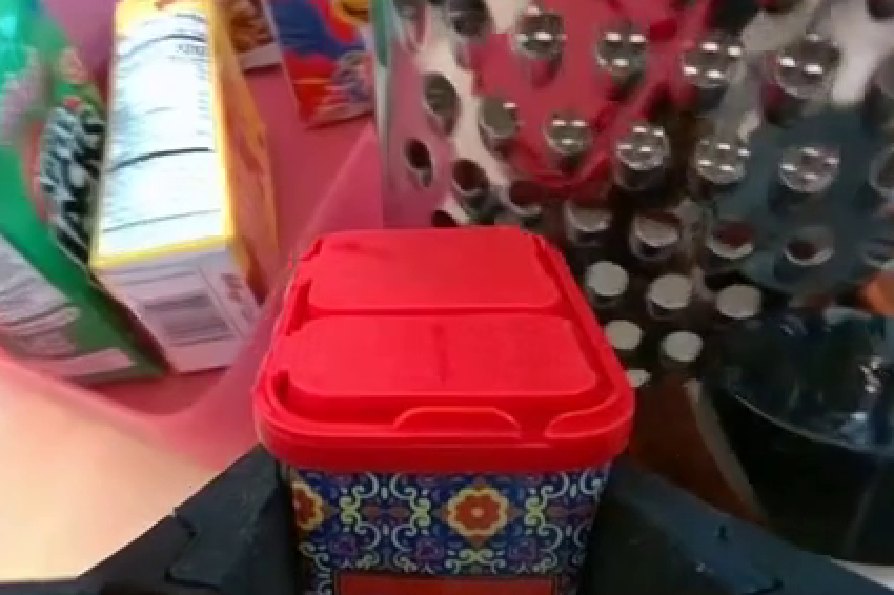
To close the horizontal gap between the dark-capped purple bottle @ (886, 423) and the gripper by moving only the dark-capped purple bottle @ (886, 423), should it be shifted left or right?
Answer:
left
If a sheet were pulled sideways across the picture so it covered the small spice jar @ (438, 404) before the dark-capped purple bottle @ (886, 423), which side would it come from, left or right?
Answer:
left
